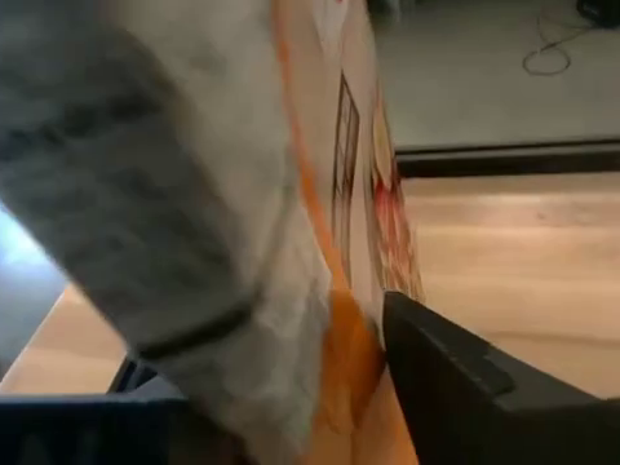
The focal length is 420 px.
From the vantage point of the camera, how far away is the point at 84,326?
32.2 cm

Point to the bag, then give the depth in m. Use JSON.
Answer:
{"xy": [331, 233], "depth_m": 0.077}

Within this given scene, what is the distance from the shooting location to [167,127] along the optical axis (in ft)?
0.131

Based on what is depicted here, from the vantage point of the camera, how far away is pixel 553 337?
233 mm

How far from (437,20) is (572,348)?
2680mm

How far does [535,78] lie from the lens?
1.861 m

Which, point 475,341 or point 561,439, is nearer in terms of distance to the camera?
point 561,439

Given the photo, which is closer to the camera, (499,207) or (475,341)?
(475,341)

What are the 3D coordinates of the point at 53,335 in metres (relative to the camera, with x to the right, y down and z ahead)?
(-0.204, 0.082, 0.323)

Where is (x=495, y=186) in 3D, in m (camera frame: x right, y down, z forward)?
(0.139, -0.034, 0.319)

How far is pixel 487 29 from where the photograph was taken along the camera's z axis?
225.9cm

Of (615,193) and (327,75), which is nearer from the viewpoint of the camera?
(327,75)

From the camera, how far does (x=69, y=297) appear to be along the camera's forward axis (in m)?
0.349

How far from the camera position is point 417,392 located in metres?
0.083

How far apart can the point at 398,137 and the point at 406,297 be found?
5.903ft

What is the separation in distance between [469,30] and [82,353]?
2543 mm

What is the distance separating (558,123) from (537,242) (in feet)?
5.357

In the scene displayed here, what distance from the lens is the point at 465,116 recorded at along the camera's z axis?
1.799 m
